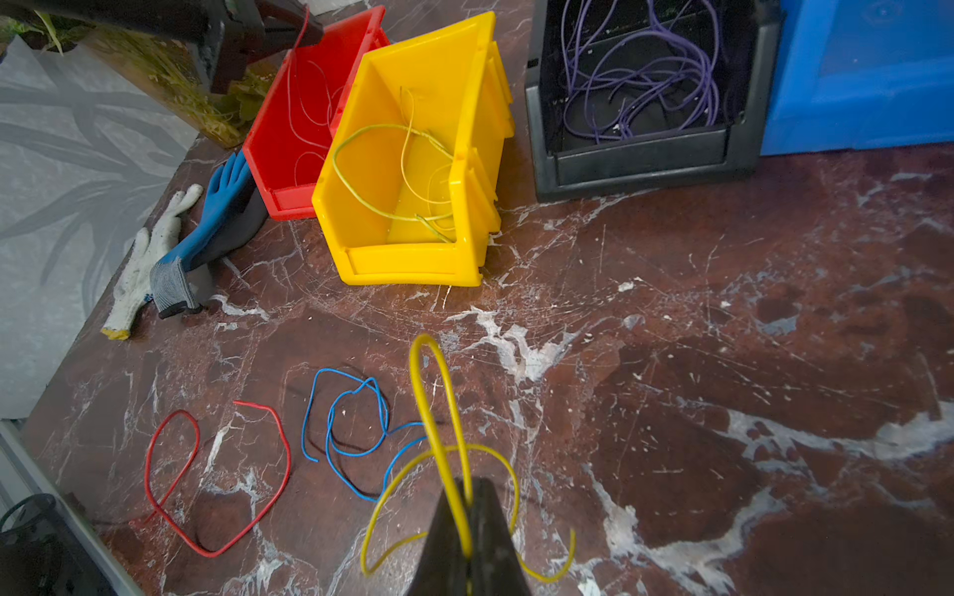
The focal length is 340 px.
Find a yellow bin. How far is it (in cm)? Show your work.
Pixel: (408, 263)
Endpoints: (411, 283), (414, 38)
Apparent size = √((414 − 411)² + (283 − 38)²) = 245 px
True size ≈ 18.3 cm
Depth = focal length × true size ÷ apparent size = 340 × 18.3 ÷ 245 = 25.4 cm
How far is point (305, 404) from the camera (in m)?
0.281
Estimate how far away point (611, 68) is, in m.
0.278
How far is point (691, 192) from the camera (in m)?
0.221
